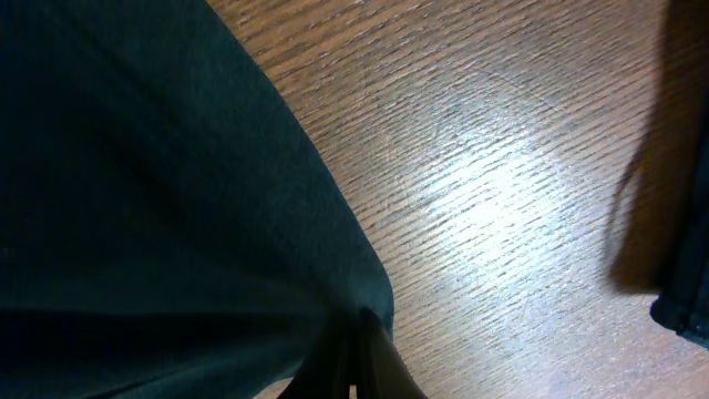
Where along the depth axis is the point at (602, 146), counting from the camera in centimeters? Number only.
10.4
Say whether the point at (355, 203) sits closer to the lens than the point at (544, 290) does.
yes
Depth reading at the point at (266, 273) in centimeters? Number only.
9.6
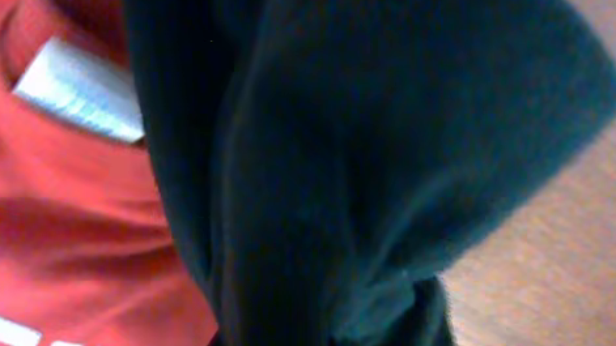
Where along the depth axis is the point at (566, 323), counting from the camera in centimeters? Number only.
32.4
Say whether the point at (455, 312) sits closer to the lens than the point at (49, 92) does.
no
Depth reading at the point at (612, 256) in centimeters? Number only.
32.8
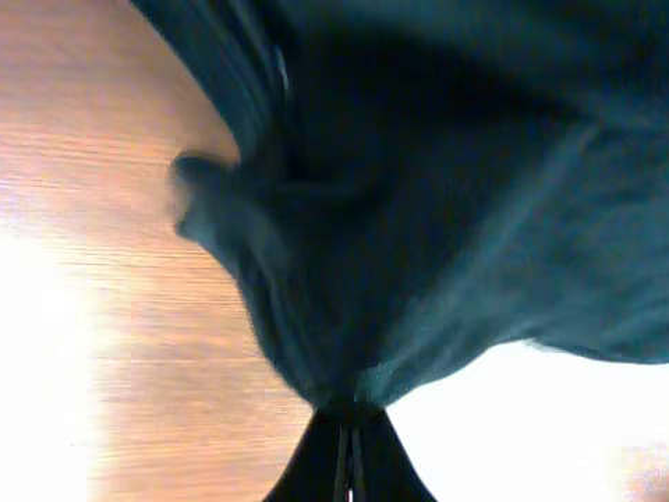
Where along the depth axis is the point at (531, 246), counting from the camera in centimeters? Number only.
21.6
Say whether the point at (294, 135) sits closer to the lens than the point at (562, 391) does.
yes
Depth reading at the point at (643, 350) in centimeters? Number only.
25.0
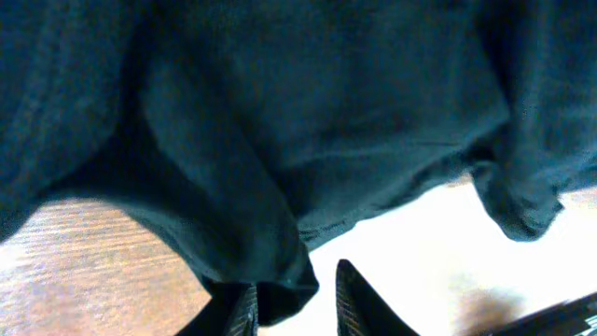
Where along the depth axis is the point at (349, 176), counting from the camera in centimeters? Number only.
10.2
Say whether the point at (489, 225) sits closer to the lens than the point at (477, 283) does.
yes
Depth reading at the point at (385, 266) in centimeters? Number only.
16.7
